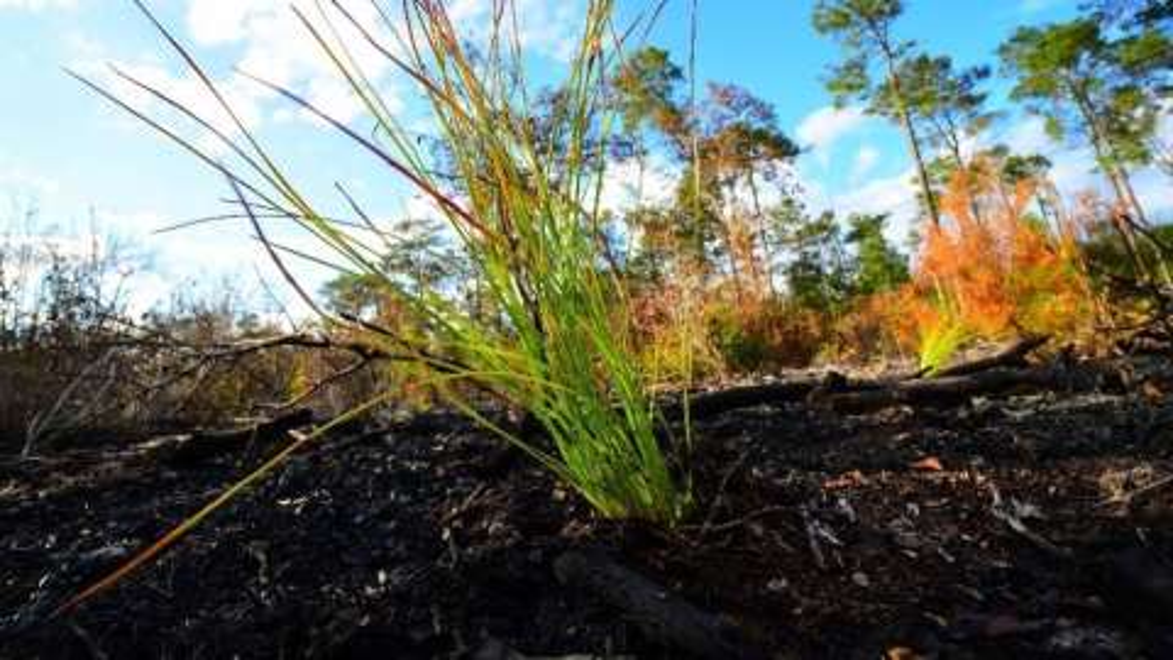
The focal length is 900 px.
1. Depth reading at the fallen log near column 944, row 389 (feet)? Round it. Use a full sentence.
The camera sees the fallen log near column 944, row 389 at a depth of 13 ft.
